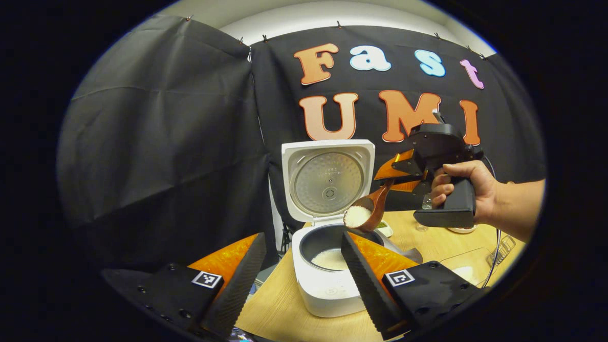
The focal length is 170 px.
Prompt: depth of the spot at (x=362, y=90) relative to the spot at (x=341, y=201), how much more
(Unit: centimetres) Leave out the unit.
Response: 27.6

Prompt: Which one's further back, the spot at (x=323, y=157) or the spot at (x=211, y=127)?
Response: spot at (x=211, y=127)

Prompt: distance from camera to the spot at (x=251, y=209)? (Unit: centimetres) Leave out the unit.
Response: 88.1

